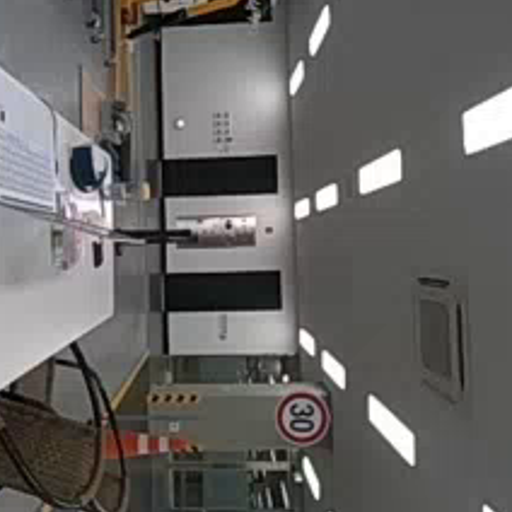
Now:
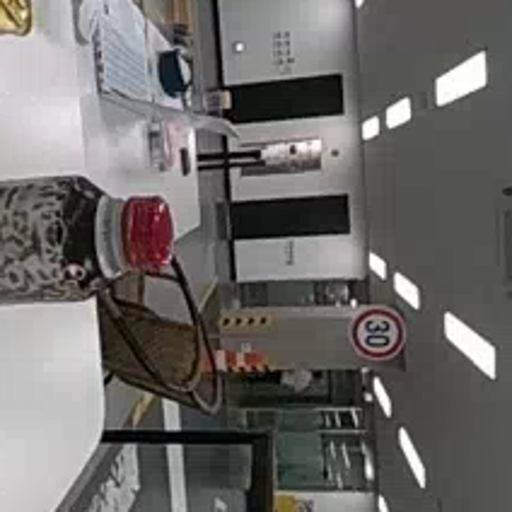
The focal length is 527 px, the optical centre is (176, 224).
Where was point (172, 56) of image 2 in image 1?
[86, 151]
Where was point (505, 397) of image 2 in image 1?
[425, 485]
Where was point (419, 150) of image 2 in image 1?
[344, 235]
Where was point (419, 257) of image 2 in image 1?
[344, 337]
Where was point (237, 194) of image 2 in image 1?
[173, 266]
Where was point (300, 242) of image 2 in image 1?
[233, 316]
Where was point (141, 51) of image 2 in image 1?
[46, 152]
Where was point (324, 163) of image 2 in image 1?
[258, 239]
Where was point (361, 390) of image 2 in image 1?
[290, 468]
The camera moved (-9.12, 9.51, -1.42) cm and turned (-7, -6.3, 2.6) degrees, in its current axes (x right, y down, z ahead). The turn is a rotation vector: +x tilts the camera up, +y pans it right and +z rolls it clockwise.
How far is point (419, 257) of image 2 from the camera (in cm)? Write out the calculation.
In image 1: (344, 337)
Lens distortion: small
Without the rotation = (344, 337) rotated by (7, 6.3, -2.6) degrees = (410, 265)
Shift in x = 410 − 419 = -9 px, too small to triangulate
Estimated depth ≈ 553.1 cm
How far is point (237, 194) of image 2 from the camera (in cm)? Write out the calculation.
In image 1: (173, 266)
Lens distortion: small
Without the rotation = (173, 266) rotated by (7, 6.3, -2.6) degrees = (232, 200)
Shift in y = 200 − 194 = 6 px, too small to triangulate
Estimated depth ≈ 828.4 cm
